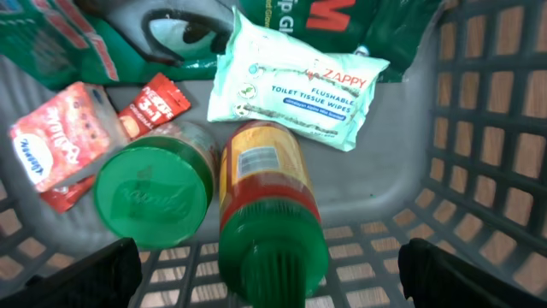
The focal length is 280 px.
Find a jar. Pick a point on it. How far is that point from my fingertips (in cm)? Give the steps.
Where the fingertips would meet: at (271, 253), depth ~ 9.5 cm
Jar: at (156, 180), depth ~ 15.8 cm
Ahead = object depth - fingertip depth = 15.8 - 9.5 = 6.3 cm
Right of the fingertips ~ -6.6 cm
Down from the fingertips ~ -1.9 cm
Straight-line distance = sqrt(ahead**2 + right**2 + down**2) = sqrt(6.3**2 + (-6.6)**2 + (-1.9)**2) = 9.3 cm
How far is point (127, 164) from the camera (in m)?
0.154
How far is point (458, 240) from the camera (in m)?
0.199
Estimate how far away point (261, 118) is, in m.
0.203
